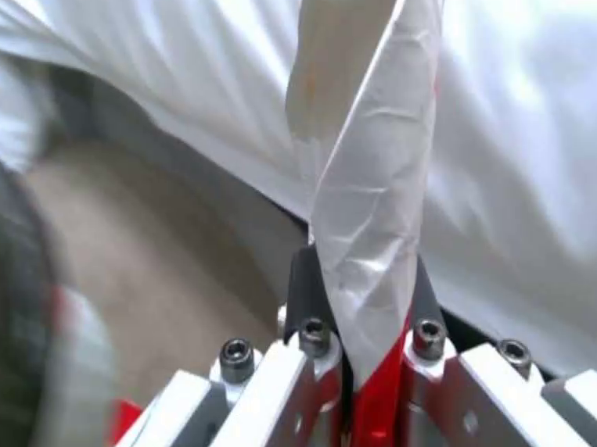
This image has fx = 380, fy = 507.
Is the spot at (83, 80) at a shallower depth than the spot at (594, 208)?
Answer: No
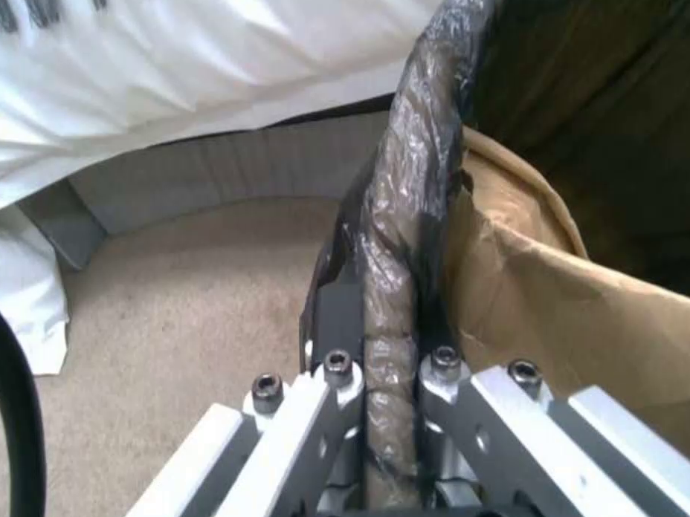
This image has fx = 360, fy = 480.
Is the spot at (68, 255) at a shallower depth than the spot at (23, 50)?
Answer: No
